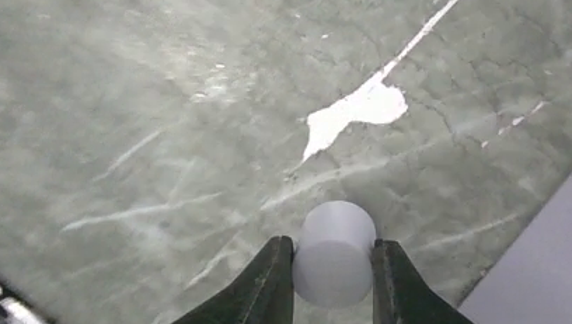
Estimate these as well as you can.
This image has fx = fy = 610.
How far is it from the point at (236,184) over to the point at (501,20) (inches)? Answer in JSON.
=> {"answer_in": 3.5}
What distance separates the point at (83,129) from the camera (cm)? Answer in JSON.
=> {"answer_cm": 18.9}
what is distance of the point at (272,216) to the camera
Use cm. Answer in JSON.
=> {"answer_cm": 18.5}
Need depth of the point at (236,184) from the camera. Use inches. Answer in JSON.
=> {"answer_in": 7.3}
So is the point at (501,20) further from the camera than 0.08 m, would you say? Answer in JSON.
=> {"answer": true}
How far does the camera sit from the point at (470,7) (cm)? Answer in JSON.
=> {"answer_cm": 15.6}
